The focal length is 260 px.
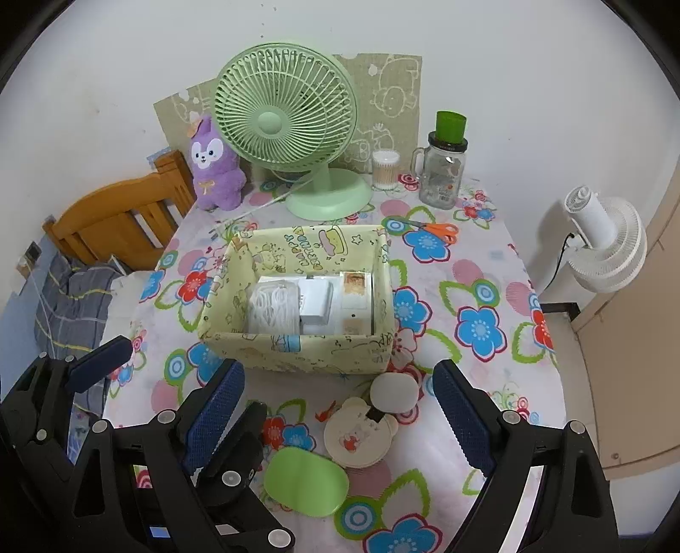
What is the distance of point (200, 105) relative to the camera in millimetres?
412

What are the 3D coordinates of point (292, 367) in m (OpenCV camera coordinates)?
(-0.051, 0.085, 0.284)

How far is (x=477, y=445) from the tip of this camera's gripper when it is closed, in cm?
7.9

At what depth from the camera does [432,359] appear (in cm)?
30.3

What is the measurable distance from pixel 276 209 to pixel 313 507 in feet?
1.667

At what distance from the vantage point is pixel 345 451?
9.55 inches

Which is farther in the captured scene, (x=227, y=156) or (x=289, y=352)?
(x=227, y=156)

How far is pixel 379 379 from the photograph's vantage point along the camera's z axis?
28.2 cm

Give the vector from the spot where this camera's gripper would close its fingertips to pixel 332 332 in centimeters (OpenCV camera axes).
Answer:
(-0.8, 1.2, 18.4)

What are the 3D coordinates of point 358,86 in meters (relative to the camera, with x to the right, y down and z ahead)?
(0.041, -0.404, 0.399)

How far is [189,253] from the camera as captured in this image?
1.513 ft

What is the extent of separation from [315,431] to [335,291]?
0.179m

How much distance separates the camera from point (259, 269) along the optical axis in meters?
0.372

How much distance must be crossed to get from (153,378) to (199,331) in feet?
0.606

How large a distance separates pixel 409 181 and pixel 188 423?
582 mm

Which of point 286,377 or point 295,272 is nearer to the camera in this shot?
point 286,377

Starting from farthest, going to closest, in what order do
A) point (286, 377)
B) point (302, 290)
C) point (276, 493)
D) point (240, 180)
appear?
1. point (240, 180)
2. point (302, 290)
3. point (286, 377)
4. point (276, 493)

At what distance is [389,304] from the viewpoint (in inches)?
9.58

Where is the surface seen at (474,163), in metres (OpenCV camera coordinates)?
(0.328, -0.306, 0.515)

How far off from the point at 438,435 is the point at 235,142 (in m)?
0.476

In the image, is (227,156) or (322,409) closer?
(322,409)

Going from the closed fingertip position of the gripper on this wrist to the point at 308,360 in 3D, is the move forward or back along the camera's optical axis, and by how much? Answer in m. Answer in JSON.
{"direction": "forward", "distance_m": 0.128}

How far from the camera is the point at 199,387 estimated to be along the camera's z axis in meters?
0.306

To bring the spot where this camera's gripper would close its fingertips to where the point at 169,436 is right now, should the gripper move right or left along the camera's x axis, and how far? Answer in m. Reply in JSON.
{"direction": "left", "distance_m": 0.054}

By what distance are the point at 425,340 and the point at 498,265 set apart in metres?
0.197

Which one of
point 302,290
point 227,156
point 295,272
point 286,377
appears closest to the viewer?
point 286,377

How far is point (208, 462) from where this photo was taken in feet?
0.240
